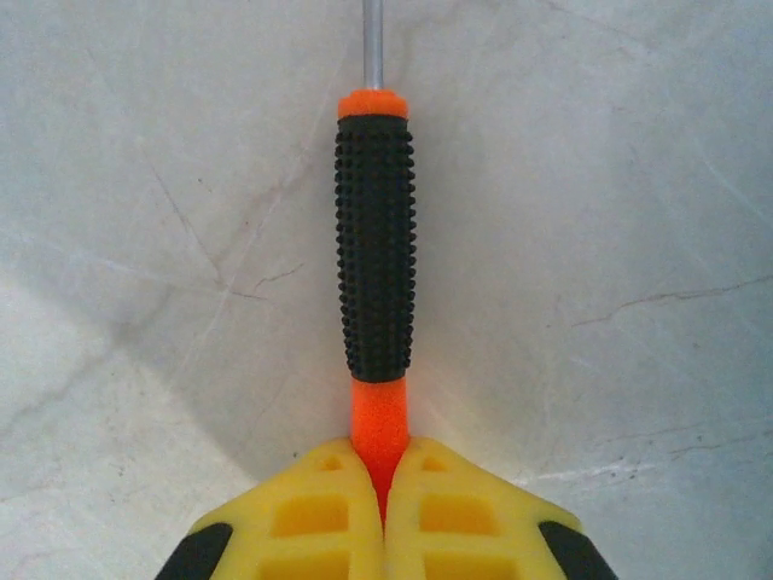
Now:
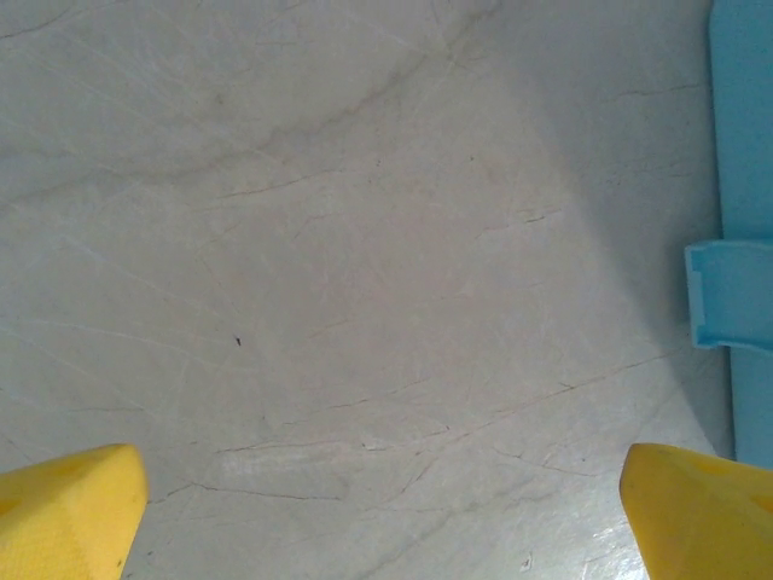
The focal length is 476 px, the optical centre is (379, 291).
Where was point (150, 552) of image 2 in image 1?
out of view
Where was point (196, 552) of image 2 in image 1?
out of view
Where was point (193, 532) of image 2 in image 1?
out of view
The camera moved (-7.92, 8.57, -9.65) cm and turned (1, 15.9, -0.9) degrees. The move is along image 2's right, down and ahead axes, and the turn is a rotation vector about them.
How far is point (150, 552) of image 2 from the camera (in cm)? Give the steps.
Match in image 1: out of view, so can't triangulate
Depth ≈ 18.6 cm
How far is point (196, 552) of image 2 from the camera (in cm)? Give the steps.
Match in image 1: out of view, so can't triangulate
Depth ≈ 19.0 cm
